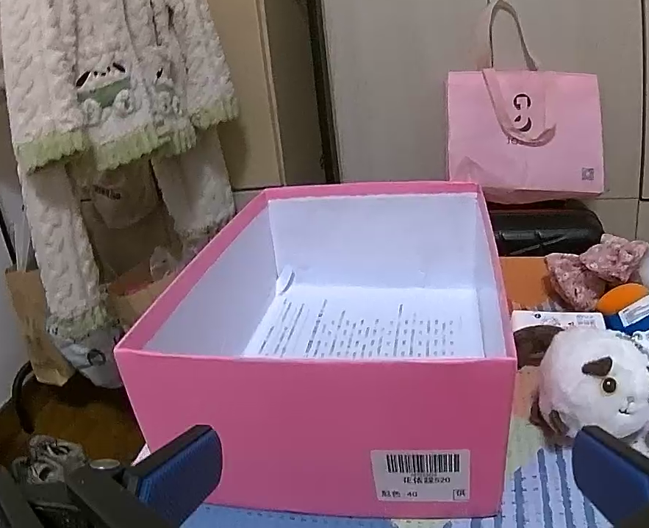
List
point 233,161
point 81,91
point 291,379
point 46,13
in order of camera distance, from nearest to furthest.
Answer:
point 291,379 < point 46,13 < point 81,91 < point 233,161

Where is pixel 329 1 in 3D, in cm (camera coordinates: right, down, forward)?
(-0.2, -56.3, 108.1)

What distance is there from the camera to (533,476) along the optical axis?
29.4 cm

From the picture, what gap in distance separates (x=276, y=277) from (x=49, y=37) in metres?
0.641

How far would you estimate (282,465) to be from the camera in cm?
27.7

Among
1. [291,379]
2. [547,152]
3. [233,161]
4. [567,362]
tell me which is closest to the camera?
[291,379]

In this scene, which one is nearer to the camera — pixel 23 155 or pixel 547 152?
pixel 23 155

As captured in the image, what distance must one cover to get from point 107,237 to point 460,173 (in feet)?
3.270

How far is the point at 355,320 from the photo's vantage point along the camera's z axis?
486 mm

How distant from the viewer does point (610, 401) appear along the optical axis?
10.94 inches

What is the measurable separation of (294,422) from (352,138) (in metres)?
1.001

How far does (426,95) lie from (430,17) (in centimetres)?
17.2

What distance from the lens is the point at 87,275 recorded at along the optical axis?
3.258 ft

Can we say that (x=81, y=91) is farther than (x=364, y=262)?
Yes

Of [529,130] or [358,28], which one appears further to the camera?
[358,28]

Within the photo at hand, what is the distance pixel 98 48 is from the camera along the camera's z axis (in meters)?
0.896

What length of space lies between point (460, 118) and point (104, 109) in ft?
2.255

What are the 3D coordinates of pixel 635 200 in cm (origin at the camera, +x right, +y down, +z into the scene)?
(72.3, -16.2, 113.6)

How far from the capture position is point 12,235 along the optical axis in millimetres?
1398

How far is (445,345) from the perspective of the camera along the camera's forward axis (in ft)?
1.407

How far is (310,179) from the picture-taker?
1481 mm

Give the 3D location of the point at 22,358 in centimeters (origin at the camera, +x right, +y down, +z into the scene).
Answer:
(-92.8, 26.6, 147.0)

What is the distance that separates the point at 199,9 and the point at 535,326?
104.5 centimetres
